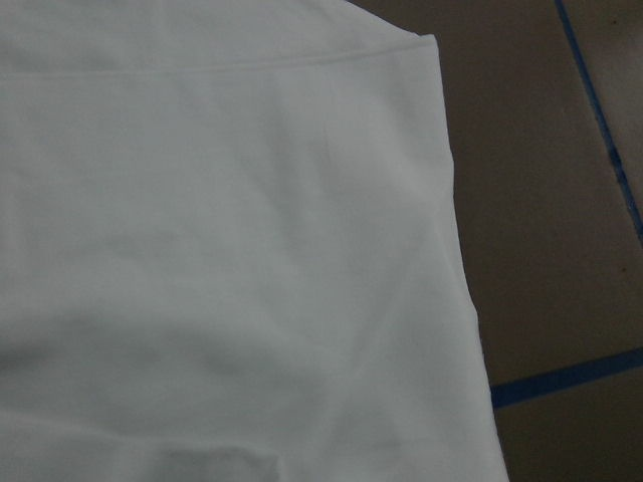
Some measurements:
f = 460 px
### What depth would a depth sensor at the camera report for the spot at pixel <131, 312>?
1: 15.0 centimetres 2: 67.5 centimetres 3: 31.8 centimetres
1

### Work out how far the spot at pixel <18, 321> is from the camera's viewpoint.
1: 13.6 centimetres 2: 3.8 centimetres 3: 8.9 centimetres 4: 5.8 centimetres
1

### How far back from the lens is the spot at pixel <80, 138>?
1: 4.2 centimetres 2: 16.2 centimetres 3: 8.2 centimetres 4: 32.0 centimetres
2

